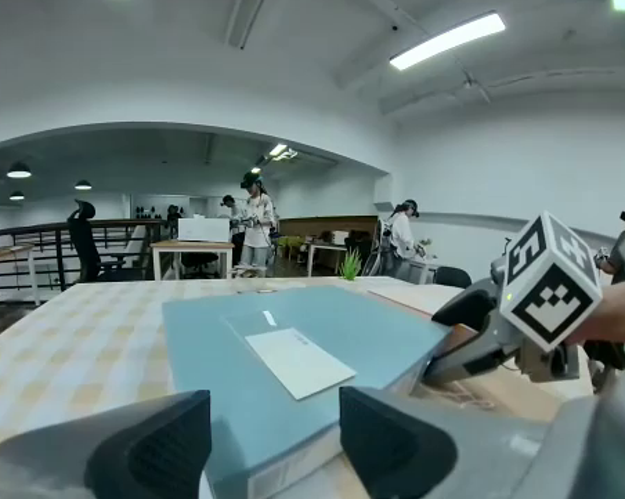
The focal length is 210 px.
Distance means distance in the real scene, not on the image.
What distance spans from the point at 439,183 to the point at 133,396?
360.0cm

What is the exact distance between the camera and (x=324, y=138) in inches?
111.63

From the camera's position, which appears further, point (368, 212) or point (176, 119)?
point (368, 212)

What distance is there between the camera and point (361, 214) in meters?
4.262

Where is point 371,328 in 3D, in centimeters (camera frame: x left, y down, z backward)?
(-7.0, 8.9, -23.0)

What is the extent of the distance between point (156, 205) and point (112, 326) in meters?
6.385

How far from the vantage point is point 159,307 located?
32.3 cm

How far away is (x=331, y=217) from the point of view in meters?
5.034

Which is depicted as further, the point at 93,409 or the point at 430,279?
the point at 430,279

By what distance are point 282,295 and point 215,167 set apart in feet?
20.565

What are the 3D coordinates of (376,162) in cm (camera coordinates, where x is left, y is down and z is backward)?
(-103.6, -139.3, -330.5)

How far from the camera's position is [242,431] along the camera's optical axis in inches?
2.97

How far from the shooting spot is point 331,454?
0.333 ft

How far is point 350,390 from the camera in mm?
83

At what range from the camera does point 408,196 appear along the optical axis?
330.8cm

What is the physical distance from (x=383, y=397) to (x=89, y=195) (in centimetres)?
775.8

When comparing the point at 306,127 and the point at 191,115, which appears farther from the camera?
the point at 306,127

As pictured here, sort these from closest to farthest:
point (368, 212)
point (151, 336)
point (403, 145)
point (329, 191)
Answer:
1. point (151, 336)
2. point (403, 145)
3. point (368, 212)
4. point (329, 191)

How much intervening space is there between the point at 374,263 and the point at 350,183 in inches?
93.61

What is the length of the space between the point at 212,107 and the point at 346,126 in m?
1.853

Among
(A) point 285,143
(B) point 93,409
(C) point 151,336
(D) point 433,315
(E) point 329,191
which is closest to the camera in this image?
(B) point 93,409

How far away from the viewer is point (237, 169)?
575.3 cm

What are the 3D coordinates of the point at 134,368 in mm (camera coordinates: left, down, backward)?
(194, 127, -154)
